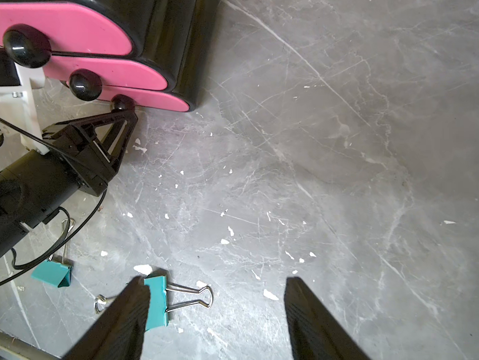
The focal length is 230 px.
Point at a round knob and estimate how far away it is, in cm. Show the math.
Location: (25, 43)
Endpoints: (18, 64), (35, 28)
Span in pixels = √((35 − 18)² + (64 − 28)²) = 40 px
Physical span ≈ 3.0 cm
Depth = focal length × physical span ÷ span in pixels = 230 × 3.0 ÷ 40 = 17.2 cm
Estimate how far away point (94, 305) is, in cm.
29.8
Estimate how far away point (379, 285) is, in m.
0.225
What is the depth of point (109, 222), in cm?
31.4
